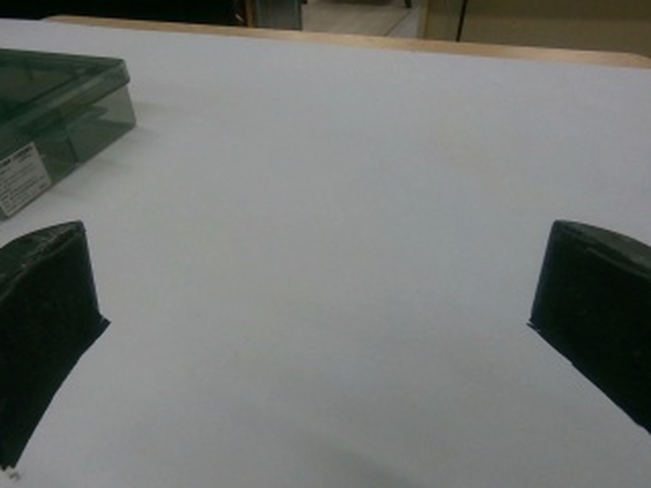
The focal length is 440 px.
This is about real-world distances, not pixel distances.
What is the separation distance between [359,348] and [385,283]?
1.45 inches

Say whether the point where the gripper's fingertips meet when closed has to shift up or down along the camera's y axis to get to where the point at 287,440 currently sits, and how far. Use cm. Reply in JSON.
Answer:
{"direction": "down", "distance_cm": 5.7}

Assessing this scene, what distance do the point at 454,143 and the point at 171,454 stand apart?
0.239 m

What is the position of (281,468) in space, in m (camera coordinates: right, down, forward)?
(-0.014, 0.070, 0.136)

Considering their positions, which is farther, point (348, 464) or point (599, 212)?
point (599, 212)

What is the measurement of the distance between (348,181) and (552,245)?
175 mm

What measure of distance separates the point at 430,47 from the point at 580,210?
0.318 meters

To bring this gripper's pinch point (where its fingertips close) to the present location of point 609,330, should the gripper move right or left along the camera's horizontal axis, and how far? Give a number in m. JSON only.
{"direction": "right", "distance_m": 0.049}

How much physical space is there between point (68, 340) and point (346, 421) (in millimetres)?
99

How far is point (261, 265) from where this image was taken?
206 millimetres

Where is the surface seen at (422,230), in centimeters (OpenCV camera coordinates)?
(4.7, -0.6, 22.3)

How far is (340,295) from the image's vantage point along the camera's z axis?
191mm

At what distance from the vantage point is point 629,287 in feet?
0.243

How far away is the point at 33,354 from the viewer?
2.61 inches

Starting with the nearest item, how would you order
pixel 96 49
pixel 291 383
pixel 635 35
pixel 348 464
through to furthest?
pixel 348 464 → pixel 291 383 → pixel 96 49 → pixel 635 35

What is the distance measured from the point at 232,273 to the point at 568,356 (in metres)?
0.145

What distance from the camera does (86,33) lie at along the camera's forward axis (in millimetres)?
511

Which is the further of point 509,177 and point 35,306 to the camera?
point 509,177

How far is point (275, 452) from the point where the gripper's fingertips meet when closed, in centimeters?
6.7

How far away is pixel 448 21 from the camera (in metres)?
1.437

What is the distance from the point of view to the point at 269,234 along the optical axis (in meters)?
0.223

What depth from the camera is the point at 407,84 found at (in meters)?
0.363

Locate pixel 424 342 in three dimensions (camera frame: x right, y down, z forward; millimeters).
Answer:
(37, 37, 172)

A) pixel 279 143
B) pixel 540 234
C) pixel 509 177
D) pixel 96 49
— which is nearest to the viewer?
pixel 540 234

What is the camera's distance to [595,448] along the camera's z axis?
0.142 m

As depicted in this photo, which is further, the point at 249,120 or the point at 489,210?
the point at 249,120

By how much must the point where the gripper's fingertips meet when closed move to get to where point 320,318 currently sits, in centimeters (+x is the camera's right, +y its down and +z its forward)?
(0.0, 2.4, 6.9)
